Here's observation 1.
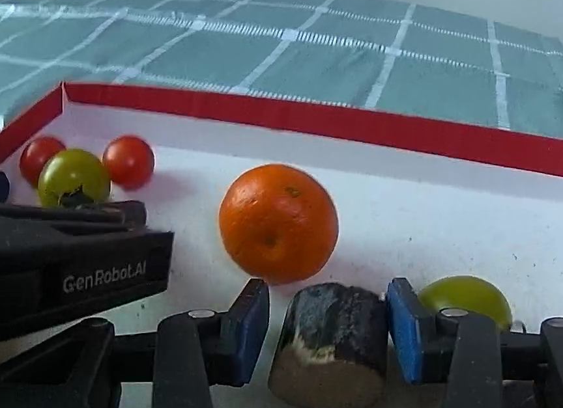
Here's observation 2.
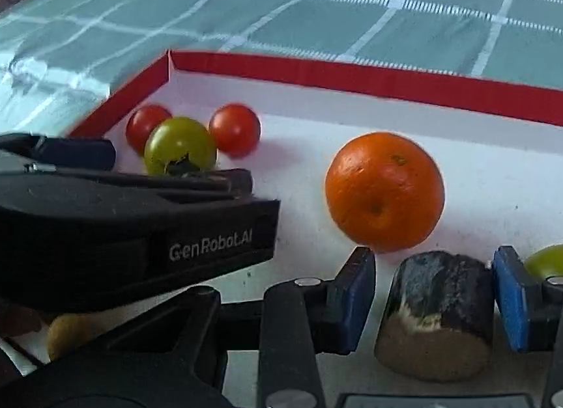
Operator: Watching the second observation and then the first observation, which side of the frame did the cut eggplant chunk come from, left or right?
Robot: right
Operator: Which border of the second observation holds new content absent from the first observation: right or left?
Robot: left
